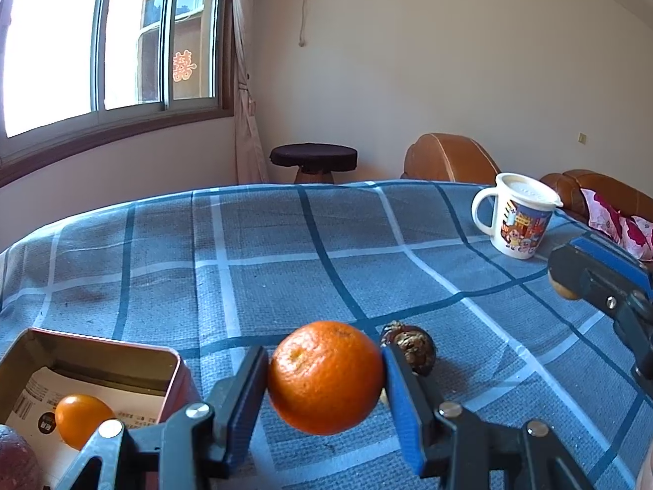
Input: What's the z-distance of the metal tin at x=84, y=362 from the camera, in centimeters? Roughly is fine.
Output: 16 cm.
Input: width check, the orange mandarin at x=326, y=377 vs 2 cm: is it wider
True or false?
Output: True.
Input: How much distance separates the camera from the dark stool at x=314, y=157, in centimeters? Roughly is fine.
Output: 184 cm.
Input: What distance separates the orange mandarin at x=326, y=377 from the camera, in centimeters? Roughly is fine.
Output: 10 cm.
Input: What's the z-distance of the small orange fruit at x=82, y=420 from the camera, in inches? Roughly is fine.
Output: 5 in.
